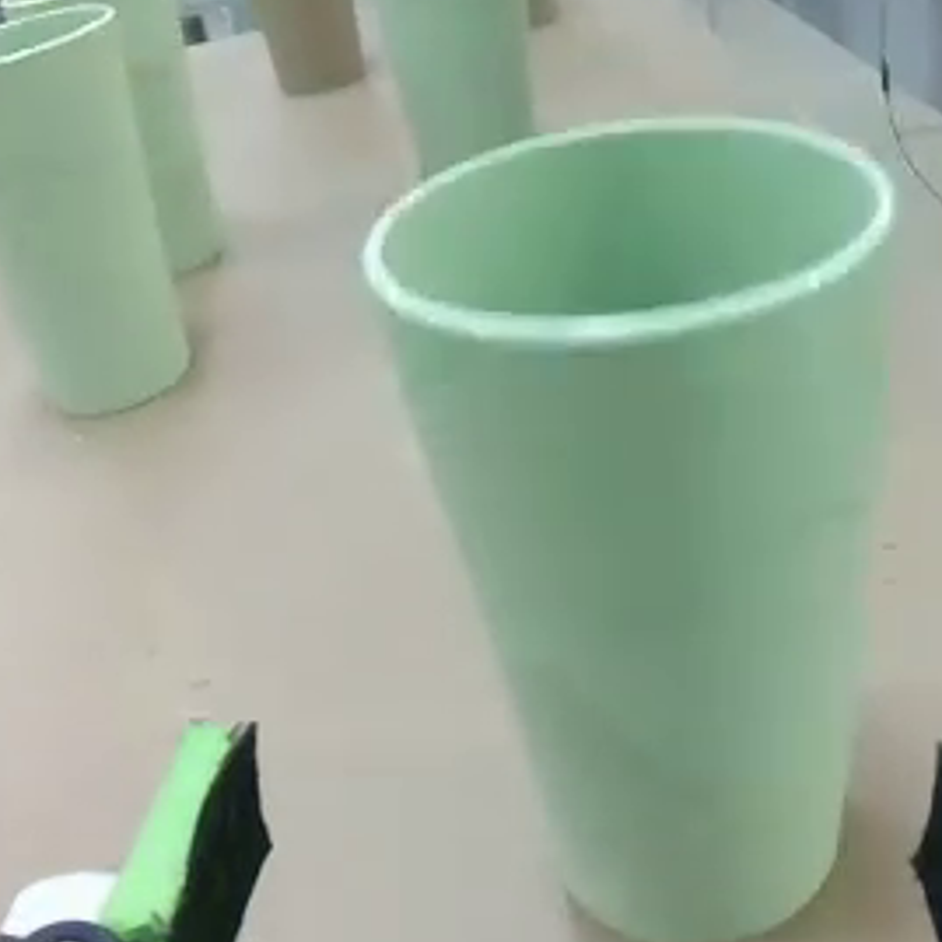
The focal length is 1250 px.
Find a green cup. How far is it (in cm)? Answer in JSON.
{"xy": [569, 418], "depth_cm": 18.0}
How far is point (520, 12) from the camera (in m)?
0.632
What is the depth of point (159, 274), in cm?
51.9
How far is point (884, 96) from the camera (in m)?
3.313
